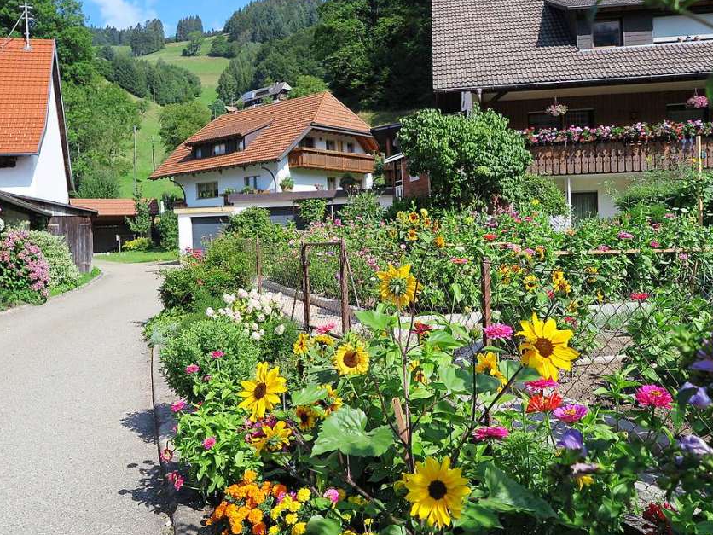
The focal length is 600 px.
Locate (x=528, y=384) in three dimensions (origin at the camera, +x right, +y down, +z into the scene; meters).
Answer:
(0.72, 0.49, 2.51)

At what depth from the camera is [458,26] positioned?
21.3 m

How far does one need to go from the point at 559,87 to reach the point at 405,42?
31633 millimetres

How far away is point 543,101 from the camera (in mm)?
19585

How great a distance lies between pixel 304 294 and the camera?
19.5ft

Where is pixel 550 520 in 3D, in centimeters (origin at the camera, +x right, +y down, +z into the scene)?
(63, 82, 197)

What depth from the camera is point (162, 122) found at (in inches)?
2974

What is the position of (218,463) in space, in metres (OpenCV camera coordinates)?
(-0.78, 1.12, 3.52)

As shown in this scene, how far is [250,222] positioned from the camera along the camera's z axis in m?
22.5

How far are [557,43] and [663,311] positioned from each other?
59.5ft

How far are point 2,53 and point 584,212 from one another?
22.3m

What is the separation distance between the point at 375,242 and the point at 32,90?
60.4 feet

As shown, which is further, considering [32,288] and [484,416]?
[32,288]

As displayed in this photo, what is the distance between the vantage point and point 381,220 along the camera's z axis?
1418 centimetres

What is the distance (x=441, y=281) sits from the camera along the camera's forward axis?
7.92 meters

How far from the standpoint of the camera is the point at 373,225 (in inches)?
473

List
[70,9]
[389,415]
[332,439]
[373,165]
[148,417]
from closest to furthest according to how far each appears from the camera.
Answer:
[332,439], [389,415], [148,417], [373,165], [70,9]

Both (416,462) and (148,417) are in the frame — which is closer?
(416,462)

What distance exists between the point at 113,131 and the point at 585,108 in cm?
4613

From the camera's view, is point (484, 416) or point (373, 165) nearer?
point (484, 416)

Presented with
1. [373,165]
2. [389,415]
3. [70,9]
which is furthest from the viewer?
[70,9]

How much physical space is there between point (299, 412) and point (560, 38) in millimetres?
20601

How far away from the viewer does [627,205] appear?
14452mm
